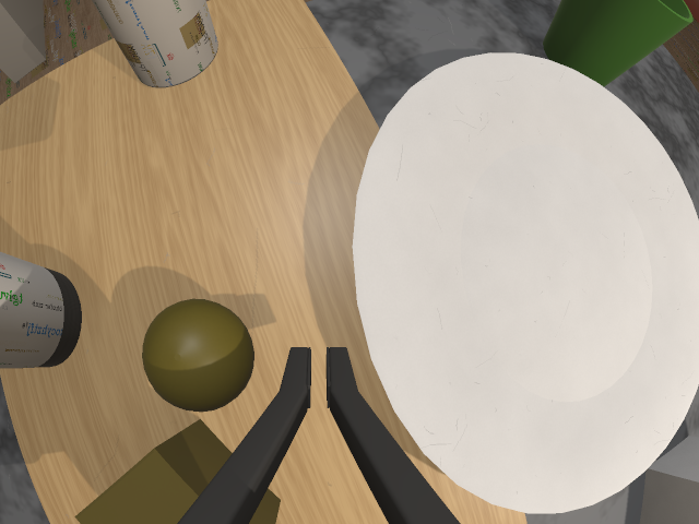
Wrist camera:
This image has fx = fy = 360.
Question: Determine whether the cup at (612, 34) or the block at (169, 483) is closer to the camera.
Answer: block

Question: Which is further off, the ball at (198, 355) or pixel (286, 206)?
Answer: pixel (286, 206)

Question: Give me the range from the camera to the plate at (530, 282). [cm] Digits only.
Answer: 16.0

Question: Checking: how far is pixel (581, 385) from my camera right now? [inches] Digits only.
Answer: 6.0

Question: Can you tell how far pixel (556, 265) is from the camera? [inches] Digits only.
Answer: 6.5

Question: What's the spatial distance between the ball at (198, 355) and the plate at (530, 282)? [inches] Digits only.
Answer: 5.8

